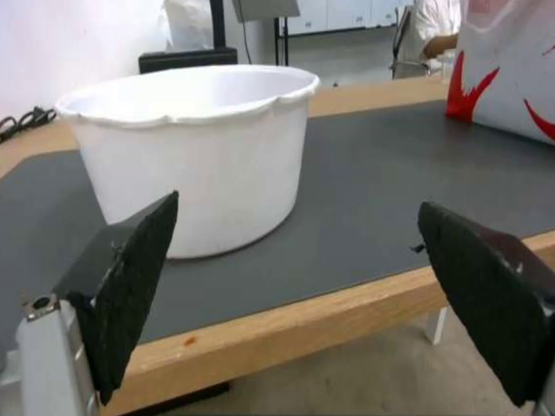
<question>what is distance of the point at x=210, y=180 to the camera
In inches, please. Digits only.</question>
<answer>9.1</answer>
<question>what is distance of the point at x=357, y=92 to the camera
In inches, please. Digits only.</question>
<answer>31.5</answer>
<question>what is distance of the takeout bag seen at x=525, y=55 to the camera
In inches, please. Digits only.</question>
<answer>15.9</answer>
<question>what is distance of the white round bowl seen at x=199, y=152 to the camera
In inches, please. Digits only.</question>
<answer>8.6</answer>
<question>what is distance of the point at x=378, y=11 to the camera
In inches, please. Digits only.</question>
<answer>116.5</answer>
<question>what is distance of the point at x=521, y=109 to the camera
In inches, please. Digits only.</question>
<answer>16.8</answer>
